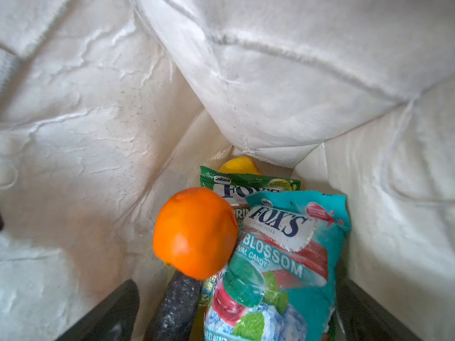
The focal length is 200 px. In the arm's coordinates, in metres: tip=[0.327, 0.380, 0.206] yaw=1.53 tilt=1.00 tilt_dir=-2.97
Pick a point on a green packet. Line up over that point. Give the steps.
Green packet: pixel (233, 186)
Spot straight below the gripper: (263, 292)
Gap right in the picture ≈ -0.043 m
Gap up in the picture ≈ 0.110 m
Picture right, in the arm's axes = (cos(yaw), sin(yaw)) = (cos(1.53), sin(1.53)) = (0.041, 0.999)
Picture up, in the arm's axes = (-sin(yaw), cos(yaw)) = (-0.999, 0.041)
Move = gap right × picture right + gap up × picture up = -0.043 × (0.041, 0.999) + 0.110 × (-0.999, 0.041) = (-0.112, -0.038) m
Goal = tip + move = (0.327, 0.380) + (-0.112, -0.038) = (0.215, 0.342) m
Distance to move = √((-0.112)² + (-0.038)²) = 0.118 m
Lined up before the move (within 0.02 m)? 0.118 ≥ 0.02, so no
